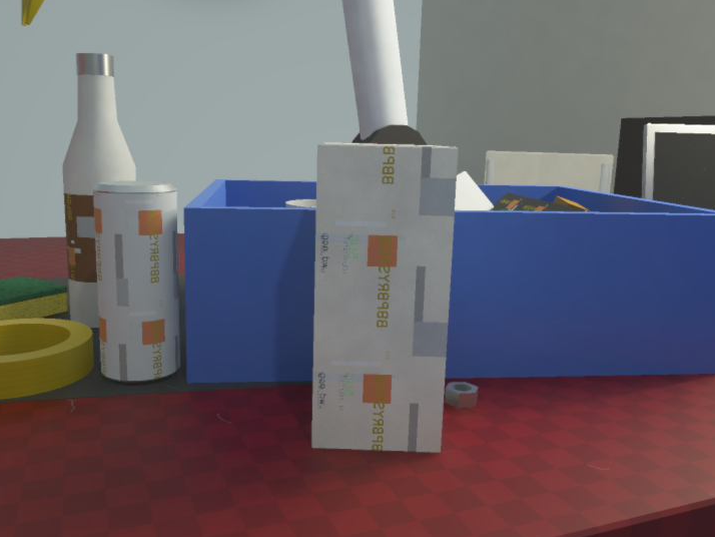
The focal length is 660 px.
[request] If I'm looking through this camera, how far away is the sponge at (2, 302), in cm? Digits only.
[reply] 55.1
[request] If I'm looking through this camera, how far away is the spot at (77, 438), in cm? Digits only.
[reply] 36.1
[request] If I'm looking through this camera, how far away is the nut at (461, 395), in cm? Digits only.
[reply] 41.9
[request] If I'm looking through this camera, how far away is the can at (137, 281), in cm? Digits only.
[reply] 42.1
[request] If I'm looking through this camera, how far away is the spot at (144, 227), in cm? Digits only.
[reply] 41.7
[request] If I'm looking through this camera, how far away is the spot at (587, 347), in cm? Digits only.
[reply] 48.3
[request] For this image, determine the depth of the spot at (373, 246). Use cm. Digits only.
[reply] 33.7
[request] Please report the distance between the lens and the spot at (258, 464). Use cm. Digits only.
[reply] 34.0
